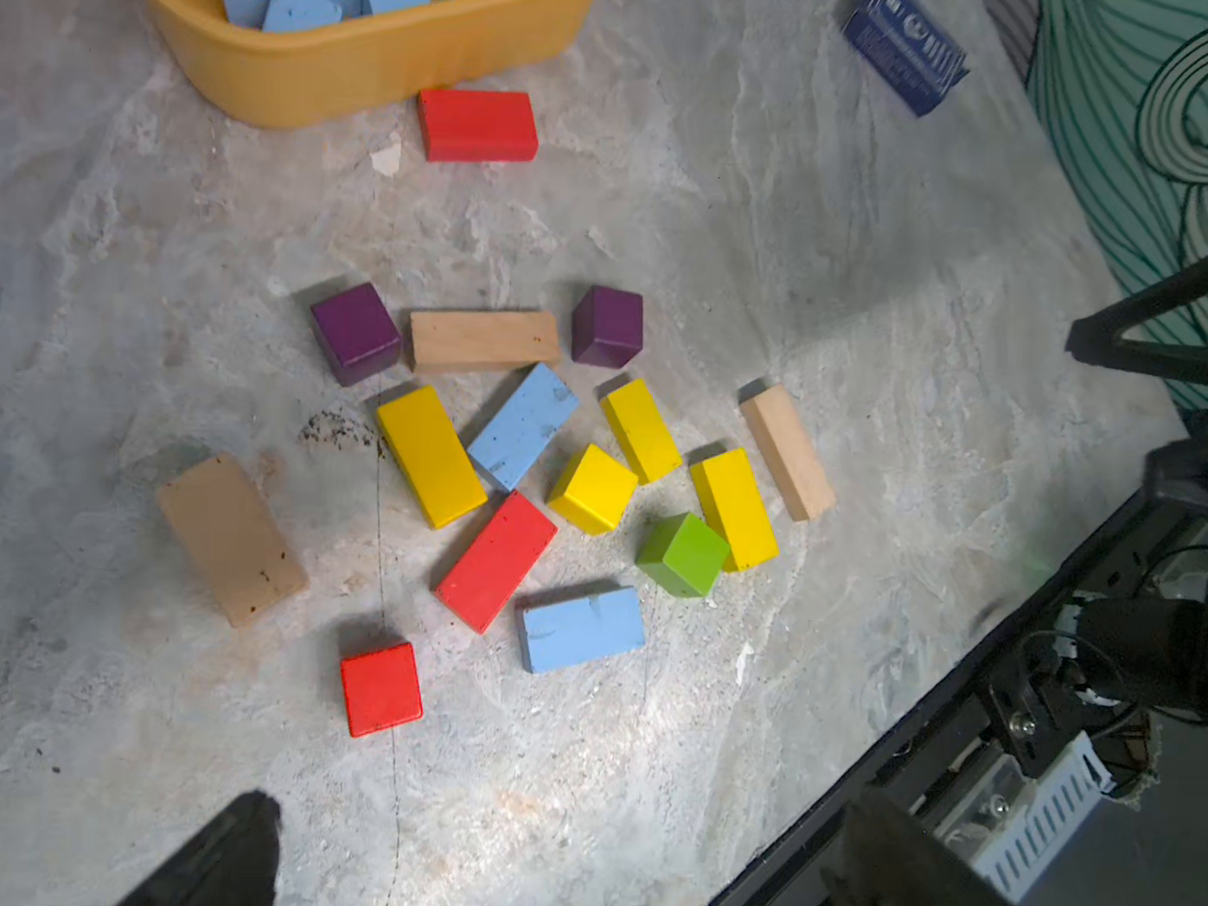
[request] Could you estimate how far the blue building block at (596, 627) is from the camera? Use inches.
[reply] about 11.3 inches
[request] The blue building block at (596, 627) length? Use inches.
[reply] about 2.4 inches
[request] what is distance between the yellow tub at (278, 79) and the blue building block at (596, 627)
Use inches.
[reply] about 10.6 inches
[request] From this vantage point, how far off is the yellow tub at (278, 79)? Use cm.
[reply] about 24.8 centimeters
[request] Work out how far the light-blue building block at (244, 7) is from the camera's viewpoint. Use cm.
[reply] about 27.3 centimeters
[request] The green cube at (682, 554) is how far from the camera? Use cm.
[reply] about 29.0 centimeters
